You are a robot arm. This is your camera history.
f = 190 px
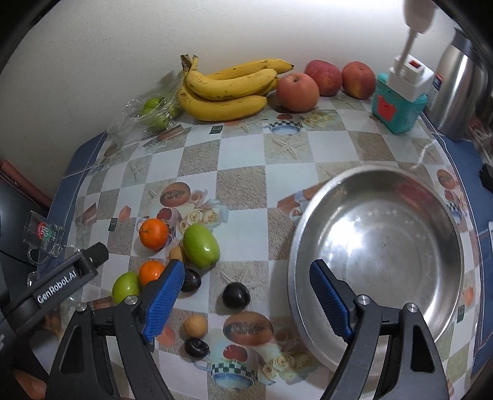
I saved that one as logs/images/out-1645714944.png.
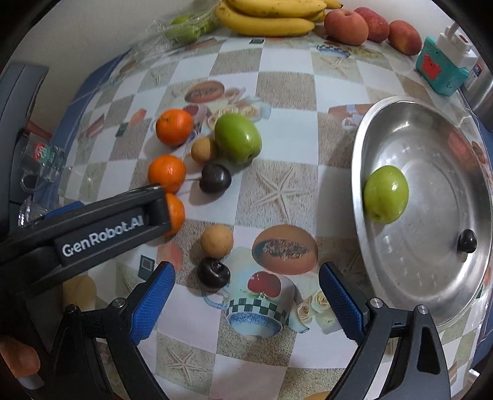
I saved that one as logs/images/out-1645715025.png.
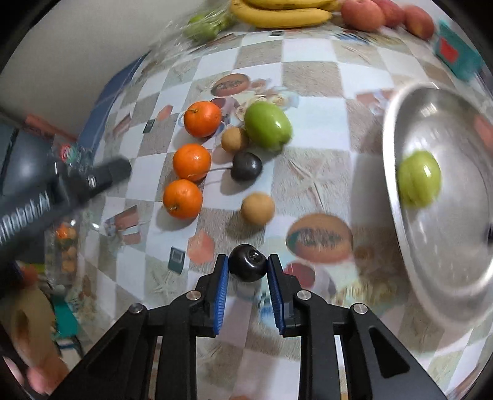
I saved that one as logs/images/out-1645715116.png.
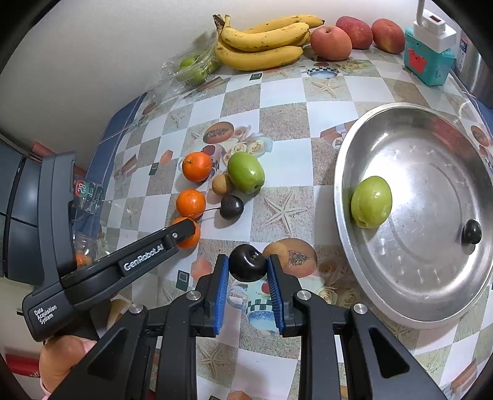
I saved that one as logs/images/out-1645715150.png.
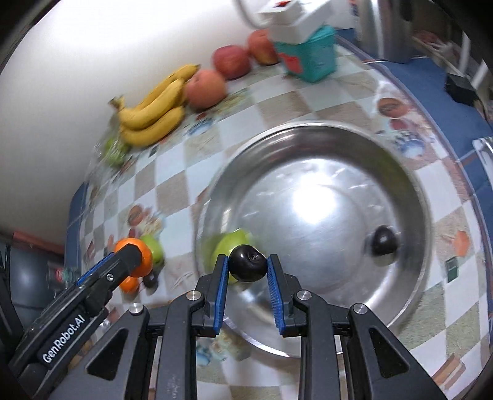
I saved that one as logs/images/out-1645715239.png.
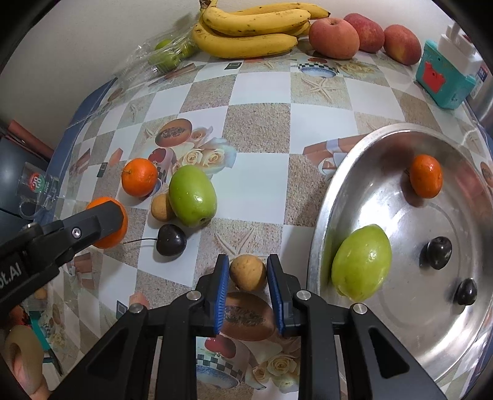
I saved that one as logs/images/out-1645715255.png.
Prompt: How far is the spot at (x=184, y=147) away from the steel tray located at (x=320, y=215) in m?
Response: Approximately 0.149 m

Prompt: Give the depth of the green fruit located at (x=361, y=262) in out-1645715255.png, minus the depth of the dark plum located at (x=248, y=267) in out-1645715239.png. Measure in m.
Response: -0.025 m

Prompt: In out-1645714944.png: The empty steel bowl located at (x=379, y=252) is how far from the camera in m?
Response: Approximately 0.168 m

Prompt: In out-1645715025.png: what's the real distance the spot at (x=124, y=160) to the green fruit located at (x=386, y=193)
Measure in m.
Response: Approximately 0.273 m

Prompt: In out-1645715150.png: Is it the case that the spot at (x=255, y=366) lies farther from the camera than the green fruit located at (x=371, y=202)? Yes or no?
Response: Yes

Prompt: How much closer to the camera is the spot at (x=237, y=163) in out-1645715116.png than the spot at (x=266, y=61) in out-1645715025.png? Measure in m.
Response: 0.035 m

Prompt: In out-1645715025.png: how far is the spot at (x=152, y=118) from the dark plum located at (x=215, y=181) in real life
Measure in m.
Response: Approximately 0.146 m

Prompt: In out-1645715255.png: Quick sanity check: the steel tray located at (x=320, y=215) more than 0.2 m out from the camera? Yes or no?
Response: No

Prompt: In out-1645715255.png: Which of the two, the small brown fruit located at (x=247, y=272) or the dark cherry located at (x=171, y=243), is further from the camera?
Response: The dark cherry

